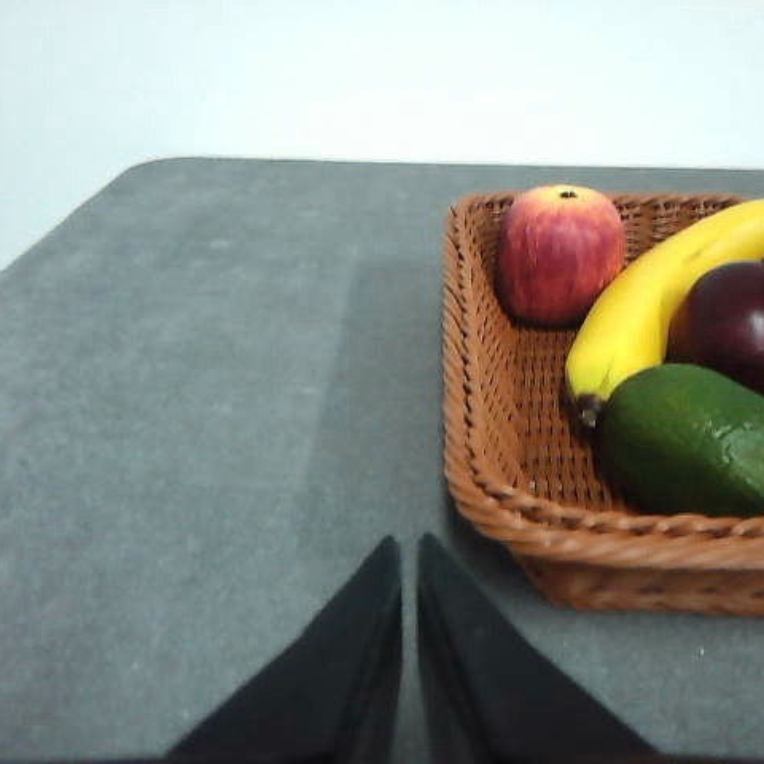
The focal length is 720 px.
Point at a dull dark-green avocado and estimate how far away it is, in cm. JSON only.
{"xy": [712, 444], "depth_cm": 25.5}
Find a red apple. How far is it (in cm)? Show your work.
Location: (557, 253)
Opposite edges: (561, 185), (561, 327)
Span in the image = 327 - 185 = 142 px
True span ≈ 7.7 cm
Distance from the camera = focal length × true span / span in the image = 720 × 7.7 / 142 = 39.0 cm
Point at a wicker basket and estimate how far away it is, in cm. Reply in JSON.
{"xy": [481, 448], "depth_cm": 23.6}
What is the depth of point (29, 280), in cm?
48.0
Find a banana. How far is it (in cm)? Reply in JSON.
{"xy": [669, 287], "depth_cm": 36.0}
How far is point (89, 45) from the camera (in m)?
0.65
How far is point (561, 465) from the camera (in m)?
0.32
